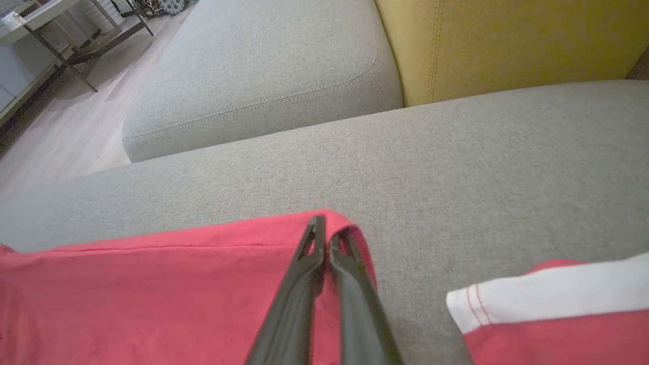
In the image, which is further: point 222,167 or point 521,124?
point 222,167

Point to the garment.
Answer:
[152,294]

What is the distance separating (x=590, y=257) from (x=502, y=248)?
4.9 cm

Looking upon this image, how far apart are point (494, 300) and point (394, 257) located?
0.215 feet

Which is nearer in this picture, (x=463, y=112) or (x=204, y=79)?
(x=463, y=112)

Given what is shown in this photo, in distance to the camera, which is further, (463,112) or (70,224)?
(70,224)

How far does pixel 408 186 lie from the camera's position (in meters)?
0.21

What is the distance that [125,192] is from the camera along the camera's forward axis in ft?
1.01

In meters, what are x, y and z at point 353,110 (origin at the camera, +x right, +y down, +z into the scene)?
(0.047, -0.153, 0.413)

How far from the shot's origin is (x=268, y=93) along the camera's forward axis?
413 millimetres

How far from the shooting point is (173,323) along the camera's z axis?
17.9 cm

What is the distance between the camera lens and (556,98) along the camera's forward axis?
0.24 meters

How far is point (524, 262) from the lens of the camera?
0.505 feet

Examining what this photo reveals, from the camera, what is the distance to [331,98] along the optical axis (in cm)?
40.3

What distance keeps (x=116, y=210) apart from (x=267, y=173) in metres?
0.19

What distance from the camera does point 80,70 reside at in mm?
1921

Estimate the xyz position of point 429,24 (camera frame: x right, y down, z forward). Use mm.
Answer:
(127, -218, 299)

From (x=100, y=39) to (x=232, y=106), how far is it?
2.96 meters
